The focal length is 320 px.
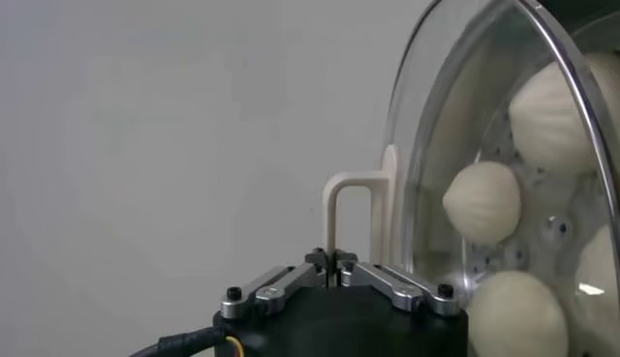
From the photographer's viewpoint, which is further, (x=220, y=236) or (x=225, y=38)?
(x=220, y=236)

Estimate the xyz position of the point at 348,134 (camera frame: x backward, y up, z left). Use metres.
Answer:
(-0.531, 0.082, -0.063)

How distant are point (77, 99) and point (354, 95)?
0.459 meters

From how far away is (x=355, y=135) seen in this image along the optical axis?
20.91 inches

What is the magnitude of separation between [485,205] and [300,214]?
320mm

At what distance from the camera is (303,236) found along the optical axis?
0.560 meters

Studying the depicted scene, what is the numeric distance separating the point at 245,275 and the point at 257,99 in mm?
307

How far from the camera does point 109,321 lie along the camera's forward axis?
0.581m

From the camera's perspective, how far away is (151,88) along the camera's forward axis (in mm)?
525

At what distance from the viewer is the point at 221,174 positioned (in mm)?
544

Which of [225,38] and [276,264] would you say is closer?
[225,38]

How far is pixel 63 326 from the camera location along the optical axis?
0.580 meters

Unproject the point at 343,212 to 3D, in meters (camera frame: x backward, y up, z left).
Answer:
(-0.554, -0.050, -0.058)

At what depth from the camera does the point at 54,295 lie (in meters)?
0.573

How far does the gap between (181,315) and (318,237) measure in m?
0.291

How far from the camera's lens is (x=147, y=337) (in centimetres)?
58.6

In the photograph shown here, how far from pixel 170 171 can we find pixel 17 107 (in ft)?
0.897

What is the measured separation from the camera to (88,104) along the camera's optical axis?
530 millimetres

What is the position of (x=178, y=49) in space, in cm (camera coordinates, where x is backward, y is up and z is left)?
(-51.4, 21.6, 21.3)

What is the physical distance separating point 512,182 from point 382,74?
0.967ft
